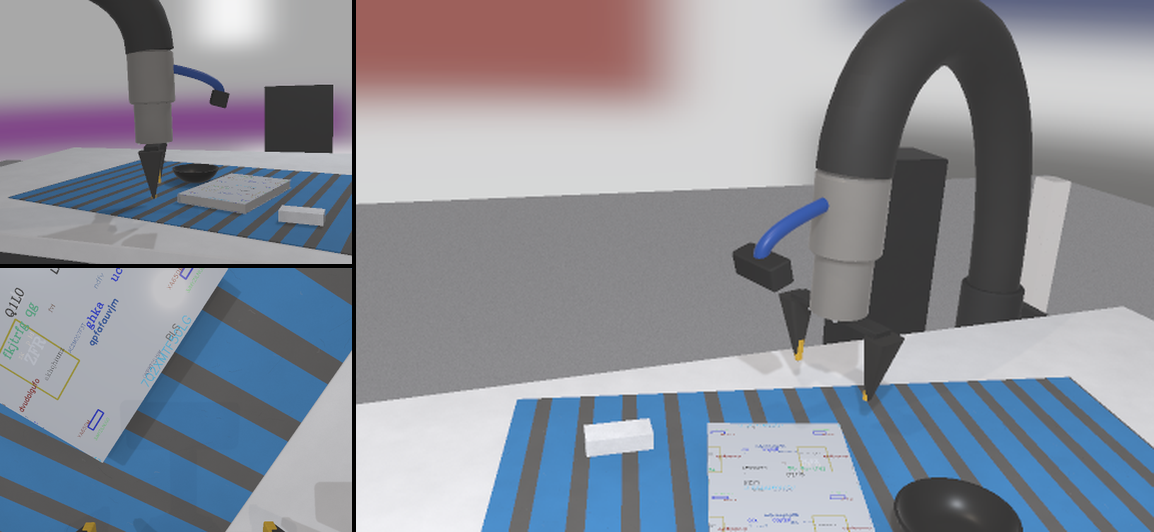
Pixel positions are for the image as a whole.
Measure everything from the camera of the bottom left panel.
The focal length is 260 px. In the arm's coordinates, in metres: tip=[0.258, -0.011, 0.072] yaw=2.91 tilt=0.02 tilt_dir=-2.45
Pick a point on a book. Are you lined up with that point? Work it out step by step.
Book: at (73, 333)
Where the gripper would land: (178, 494)
Gap right in the image ≈ -0.055 m
Gap up in the image ≈ 0.105 m
Image right, in the arm's axes = (cos(yaw), sin(yaw)) = (cos(2.91), sin(2.91)) = (-0.973, 0.230)
Image up, in the arm's axes = (-sin(yaw), cos(yaw)) = (-0.230, -0.973)
Move = gap right × image right + gap up × image up = -0.055 × (-0.973, 0.230) + 0.105 × (-0.230, -0.973) = (0.029, -0.115) m
New position = tip + move = (0.258, -0.011) + (0.029, -0.115) = (0.287, -0.126) m
Distance to move = √(0.029² + (-0.115)²) = 0.119 m
Lined up (within 0.02 m)? 0.119 ≥ 0.02, so no
